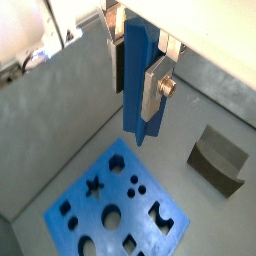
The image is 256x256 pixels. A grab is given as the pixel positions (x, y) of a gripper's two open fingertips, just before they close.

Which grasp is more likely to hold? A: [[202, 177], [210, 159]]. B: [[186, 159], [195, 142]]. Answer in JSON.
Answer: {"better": "A", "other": "off_balance"}

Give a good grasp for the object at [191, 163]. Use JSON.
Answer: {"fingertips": [[200, 175], [209, 157]]}

